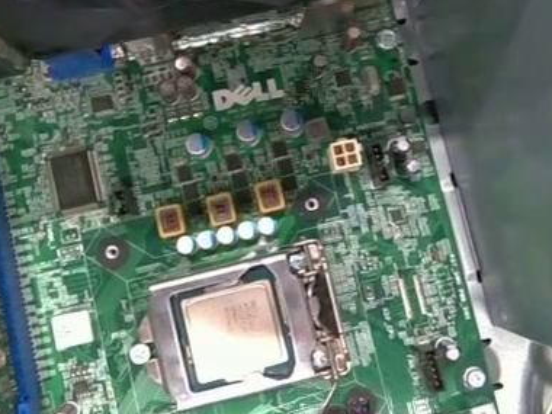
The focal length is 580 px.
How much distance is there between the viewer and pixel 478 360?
21.1 centimetres

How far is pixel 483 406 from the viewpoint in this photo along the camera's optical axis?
0.210 meters

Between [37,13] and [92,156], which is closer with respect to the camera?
[37,13]

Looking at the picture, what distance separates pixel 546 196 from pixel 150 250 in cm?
13.6

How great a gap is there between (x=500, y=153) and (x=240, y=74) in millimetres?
100

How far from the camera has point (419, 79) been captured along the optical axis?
0.747 feet

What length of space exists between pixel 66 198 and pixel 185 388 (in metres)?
0.082

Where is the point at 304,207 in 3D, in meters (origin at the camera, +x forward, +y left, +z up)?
(0.216, -0.011, 0.000)

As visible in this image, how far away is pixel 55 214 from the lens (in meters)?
0.216

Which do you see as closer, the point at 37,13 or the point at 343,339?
the point at 37,13

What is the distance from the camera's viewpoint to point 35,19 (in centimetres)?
15.1

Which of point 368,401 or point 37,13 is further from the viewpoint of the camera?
point 368,401

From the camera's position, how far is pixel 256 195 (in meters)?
0.210

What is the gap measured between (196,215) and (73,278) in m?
0.050

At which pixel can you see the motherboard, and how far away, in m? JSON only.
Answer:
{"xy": [119, 304], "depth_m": 0.213}

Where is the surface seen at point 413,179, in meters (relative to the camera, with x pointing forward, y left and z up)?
(0.216, -0.052, 0.011)

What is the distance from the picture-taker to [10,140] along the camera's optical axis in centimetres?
21.8

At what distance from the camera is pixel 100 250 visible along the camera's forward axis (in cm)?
21.5

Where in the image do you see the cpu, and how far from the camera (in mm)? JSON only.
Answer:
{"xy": [230, 327], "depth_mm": 208}
